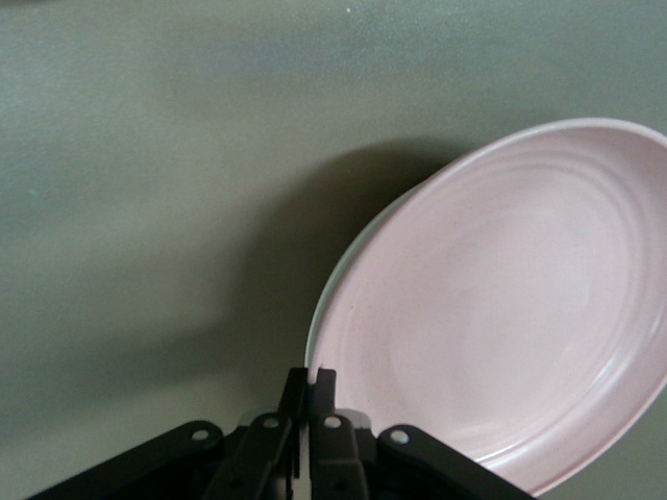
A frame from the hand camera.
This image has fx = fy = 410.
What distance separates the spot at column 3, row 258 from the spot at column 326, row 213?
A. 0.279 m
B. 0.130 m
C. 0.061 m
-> B
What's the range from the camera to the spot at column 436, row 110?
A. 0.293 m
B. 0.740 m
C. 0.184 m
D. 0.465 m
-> C
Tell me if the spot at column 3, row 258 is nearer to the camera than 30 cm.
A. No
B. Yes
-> B
